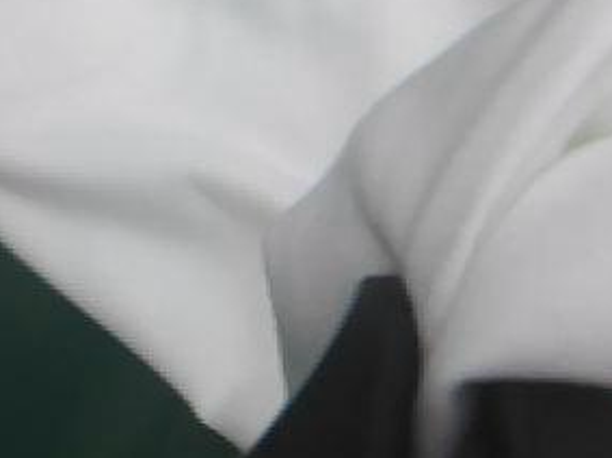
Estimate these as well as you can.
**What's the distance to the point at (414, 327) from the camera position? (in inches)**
4.2 inches

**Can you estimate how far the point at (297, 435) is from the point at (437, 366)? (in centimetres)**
1.9 centimetres

